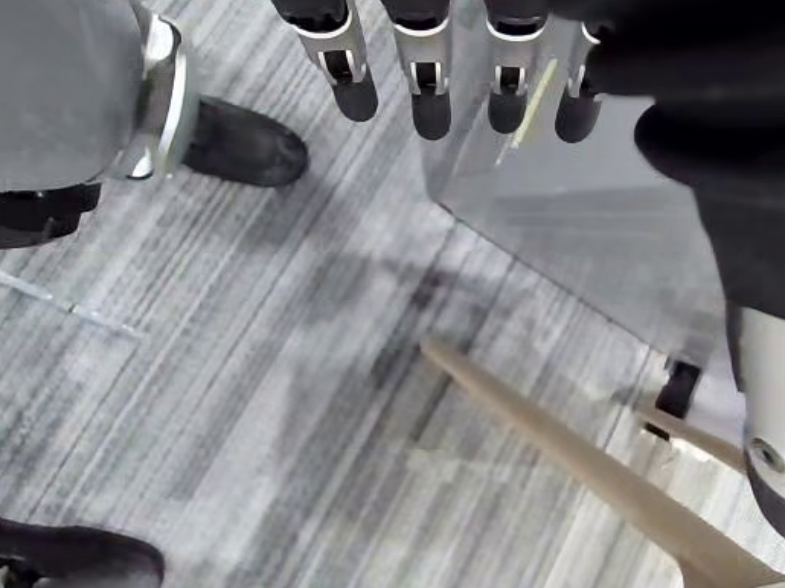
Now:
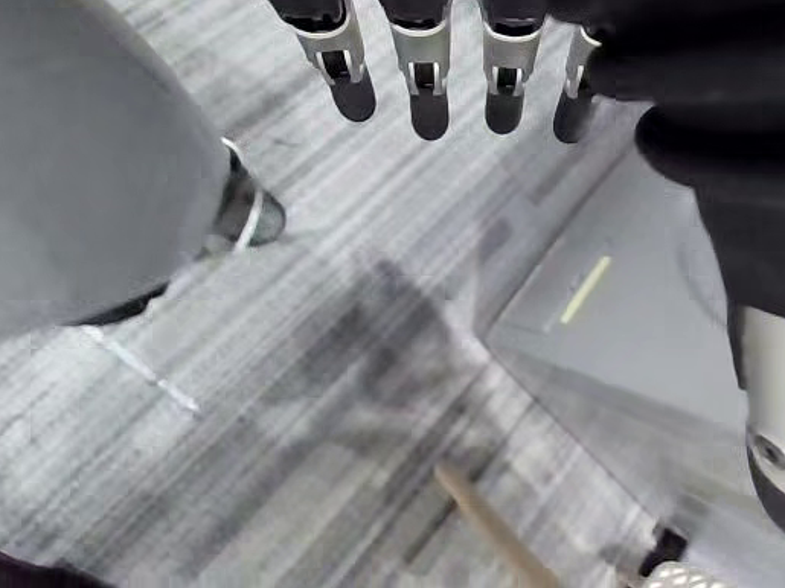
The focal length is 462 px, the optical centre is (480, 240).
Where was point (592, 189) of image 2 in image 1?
hidden
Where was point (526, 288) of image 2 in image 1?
[475, 135]
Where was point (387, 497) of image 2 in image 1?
[378, 382]
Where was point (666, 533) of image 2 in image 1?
[679, 366]
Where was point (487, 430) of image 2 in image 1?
[468, 297]
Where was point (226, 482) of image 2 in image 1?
[191, 397]
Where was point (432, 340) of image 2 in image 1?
[382, 214]
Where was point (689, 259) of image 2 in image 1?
hidden
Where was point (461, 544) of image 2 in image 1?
[467, 412]
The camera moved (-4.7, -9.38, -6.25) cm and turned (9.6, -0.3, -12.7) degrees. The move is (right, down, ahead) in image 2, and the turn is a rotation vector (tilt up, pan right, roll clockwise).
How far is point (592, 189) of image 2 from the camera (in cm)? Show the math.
Same point in image 1: hidden, so can't triangulate
Depth ~ 70.8 cm
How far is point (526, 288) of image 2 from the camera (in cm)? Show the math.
Same point in image 1: (475, 135)
Lens distortion: small
Without the rotation = (475, 135) rotated by (-9.6, 0.3, 12.7) degrees = (492, 215)
Parallax in y = 215 - 288 = -73 px
Pixels from centre = 215 - 240 = -25 px
Depth = (focal length * move down - pixels from centre * move ahead) / parallax = (462 * (-9.38) - (-25) * (-6.25)) / (-73) = (-4333.56 - 156.25) / (-73) = -4489.81 / (-73) = 61.5 cm
